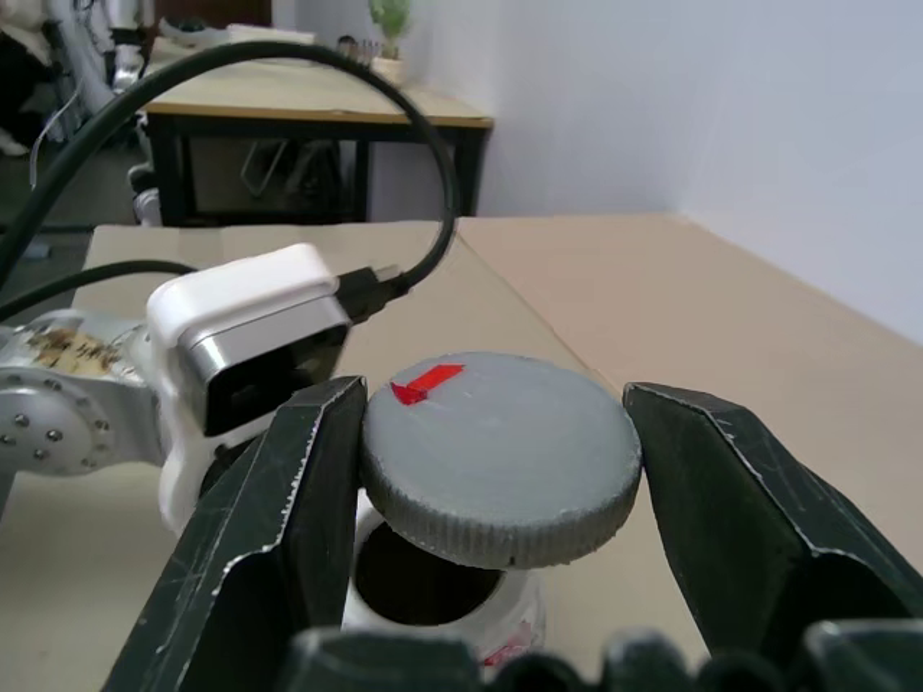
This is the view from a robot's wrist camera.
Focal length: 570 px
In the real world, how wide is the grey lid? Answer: 1.7 inches.
